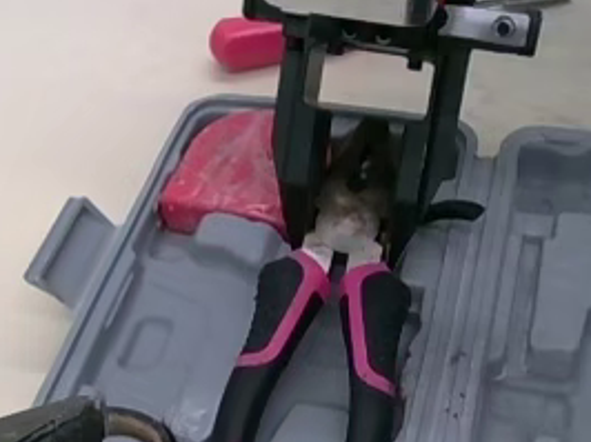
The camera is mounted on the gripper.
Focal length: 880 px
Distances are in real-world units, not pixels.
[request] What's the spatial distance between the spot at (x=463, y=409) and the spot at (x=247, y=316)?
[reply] 8.2 cm
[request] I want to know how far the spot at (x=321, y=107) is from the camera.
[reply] 28.5 cm
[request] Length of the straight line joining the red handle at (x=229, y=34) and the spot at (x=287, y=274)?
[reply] 16.0 cm
